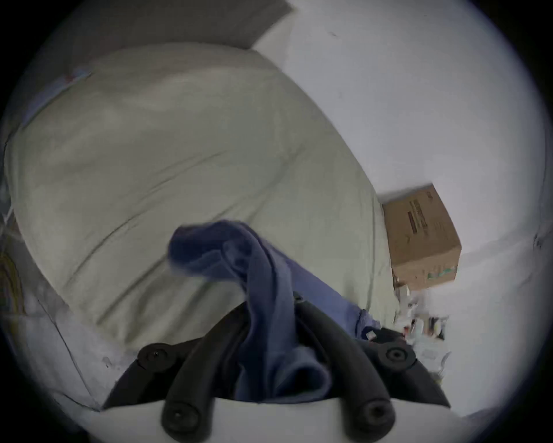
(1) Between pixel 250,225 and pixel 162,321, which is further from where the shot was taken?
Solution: Pixel 250,225.
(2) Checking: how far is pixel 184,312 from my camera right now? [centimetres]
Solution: 14.0 centimetres.
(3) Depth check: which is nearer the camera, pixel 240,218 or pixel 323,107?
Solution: Pixel 240,218.
